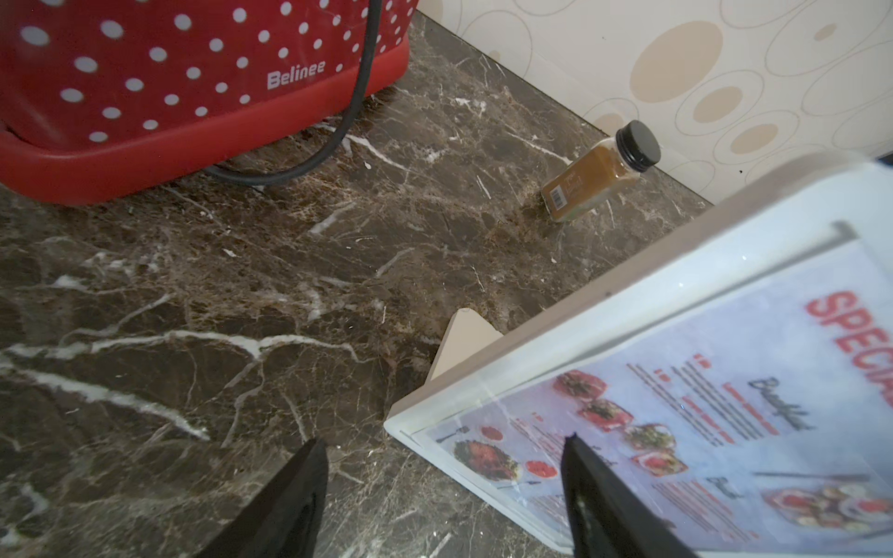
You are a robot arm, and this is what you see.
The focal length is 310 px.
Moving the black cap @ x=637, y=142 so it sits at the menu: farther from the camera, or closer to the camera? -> Closer
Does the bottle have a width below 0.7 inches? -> No
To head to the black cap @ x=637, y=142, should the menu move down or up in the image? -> Up
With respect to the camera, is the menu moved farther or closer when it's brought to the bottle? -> Farther
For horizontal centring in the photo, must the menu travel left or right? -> Left
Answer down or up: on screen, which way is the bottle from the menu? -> Up
